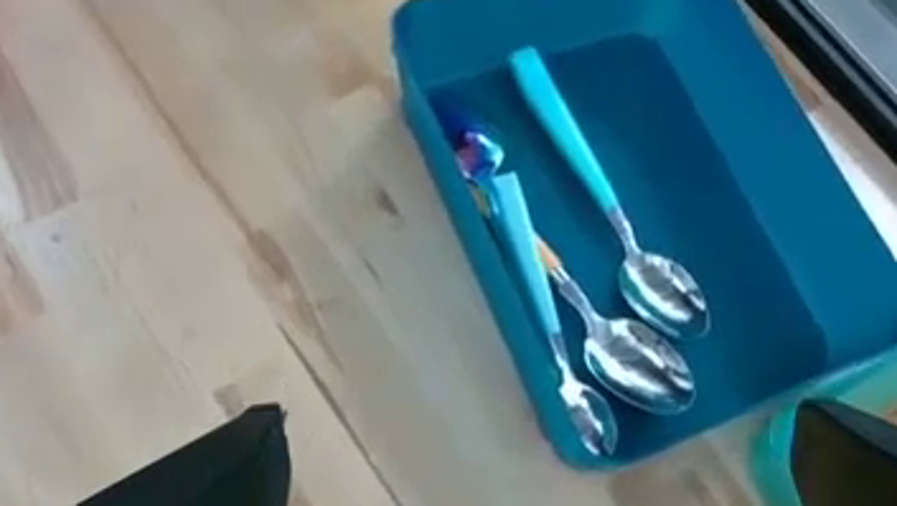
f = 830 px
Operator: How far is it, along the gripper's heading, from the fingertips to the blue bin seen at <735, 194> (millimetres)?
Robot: 375 millimetres.
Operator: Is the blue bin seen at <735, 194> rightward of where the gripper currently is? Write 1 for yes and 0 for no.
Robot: 1
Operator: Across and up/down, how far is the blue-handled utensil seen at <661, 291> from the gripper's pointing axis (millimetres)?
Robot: Right 79 millimetres / down 86 millimetres.
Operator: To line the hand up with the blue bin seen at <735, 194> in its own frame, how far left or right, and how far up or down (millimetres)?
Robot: Right 132 millimetres / down 51 millimetres.
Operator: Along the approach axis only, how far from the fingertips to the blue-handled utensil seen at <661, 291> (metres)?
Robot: 0.308 metres.
